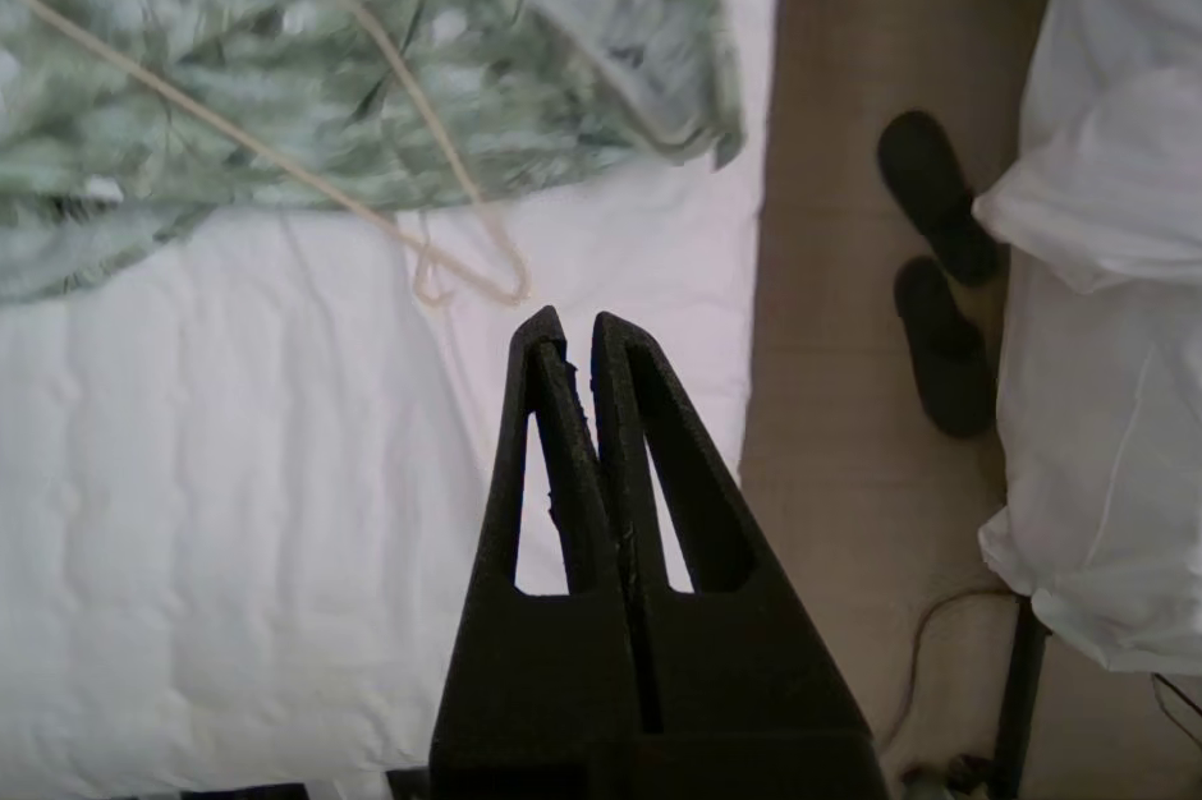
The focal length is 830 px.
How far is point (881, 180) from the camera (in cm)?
117.3
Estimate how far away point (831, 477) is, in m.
1.203
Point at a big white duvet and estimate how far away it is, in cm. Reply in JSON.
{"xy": [91, 513], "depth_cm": 49.7}
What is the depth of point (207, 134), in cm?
47.4
